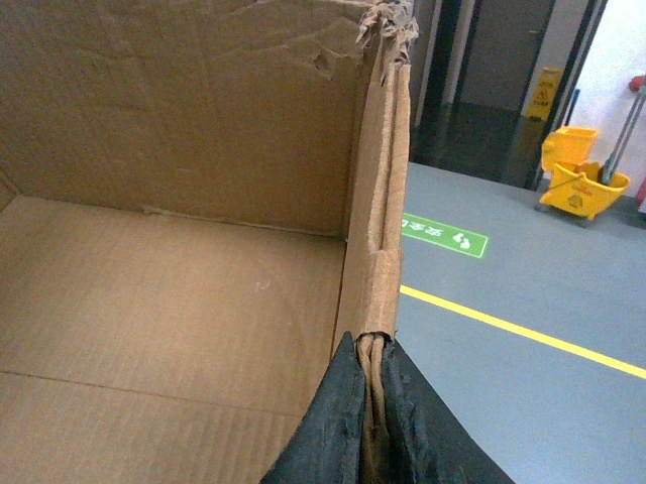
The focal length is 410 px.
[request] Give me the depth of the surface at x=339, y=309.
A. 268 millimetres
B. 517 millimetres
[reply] A
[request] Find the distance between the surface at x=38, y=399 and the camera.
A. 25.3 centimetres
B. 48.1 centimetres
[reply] A
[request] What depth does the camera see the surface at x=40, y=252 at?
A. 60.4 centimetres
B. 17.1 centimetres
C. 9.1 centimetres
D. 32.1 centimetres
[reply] D
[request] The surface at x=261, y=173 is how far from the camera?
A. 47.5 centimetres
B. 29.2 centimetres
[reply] B
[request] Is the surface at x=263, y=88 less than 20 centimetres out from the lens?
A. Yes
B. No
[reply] B
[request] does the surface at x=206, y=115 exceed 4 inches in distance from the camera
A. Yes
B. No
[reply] A
